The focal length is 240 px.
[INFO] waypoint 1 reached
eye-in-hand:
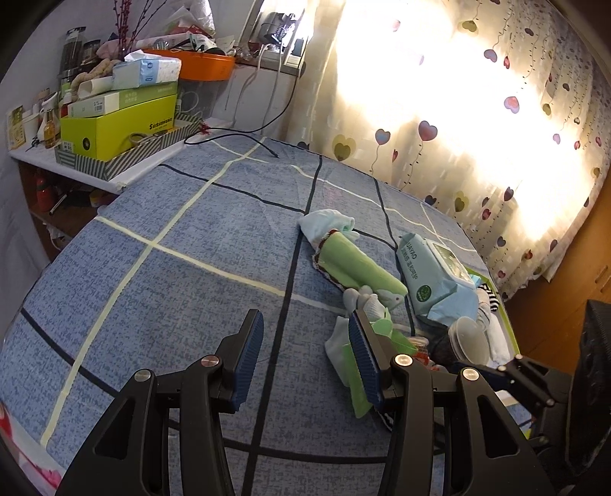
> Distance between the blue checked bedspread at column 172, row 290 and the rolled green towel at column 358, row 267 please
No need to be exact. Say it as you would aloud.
Nineteen centimetres
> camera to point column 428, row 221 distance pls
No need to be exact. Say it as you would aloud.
Fifty-six centimetres
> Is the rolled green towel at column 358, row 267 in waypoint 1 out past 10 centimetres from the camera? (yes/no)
Yes
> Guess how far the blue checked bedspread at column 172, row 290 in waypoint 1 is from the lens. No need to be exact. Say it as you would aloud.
Twenty centimetres
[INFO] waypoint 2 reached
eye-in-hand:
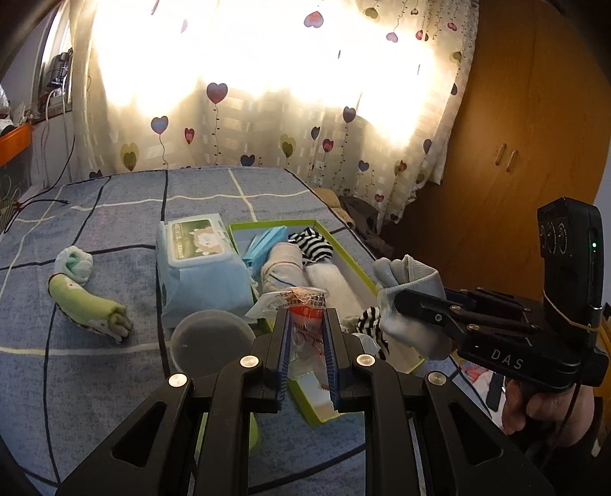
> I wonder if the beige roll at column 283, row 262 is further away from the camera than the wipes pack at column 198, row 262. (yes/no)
Yes
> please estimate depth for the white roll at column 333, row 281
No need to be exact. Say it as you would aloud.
Thirty centimetres
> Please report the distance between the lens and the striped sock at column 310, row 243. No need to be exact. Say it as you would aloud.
Thirty-four centimetres
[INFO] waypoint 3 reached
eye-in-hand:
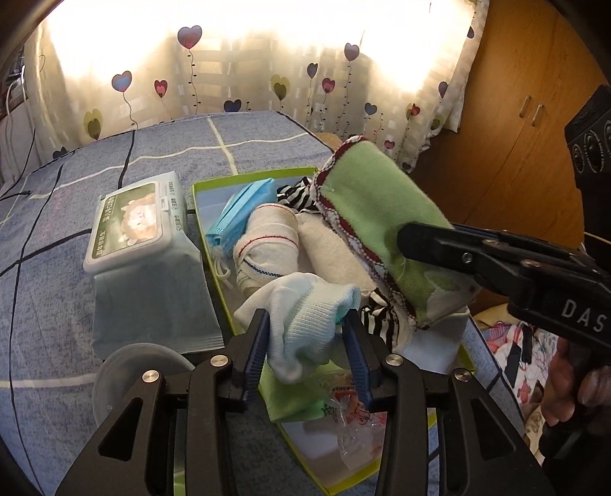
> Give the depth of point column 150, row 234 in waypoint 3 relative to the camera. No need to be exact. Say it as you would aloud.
Twelve centimetres
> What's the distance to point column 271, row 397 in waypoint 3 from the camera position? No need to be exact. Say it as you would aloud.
Eleven centimetres
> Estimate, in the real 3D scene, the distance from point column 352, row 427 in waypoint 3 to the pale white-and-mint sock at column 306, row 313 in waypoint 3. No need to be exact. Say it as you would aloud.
Eight centimetres
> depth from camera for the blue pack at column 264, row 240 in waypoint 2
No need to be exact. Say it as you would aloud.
Thirty-one centimetres
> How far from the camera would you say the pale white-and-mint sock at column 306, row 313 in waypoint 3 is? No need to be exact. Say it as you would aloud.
Eleven centimetres
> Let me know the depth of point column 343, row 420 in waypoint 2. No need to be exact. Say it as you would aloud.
Eighteen centimetres
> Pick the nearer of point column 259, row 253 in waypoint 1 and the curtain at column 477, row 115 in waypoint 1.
Point column 259, row 253 in waypoint 1
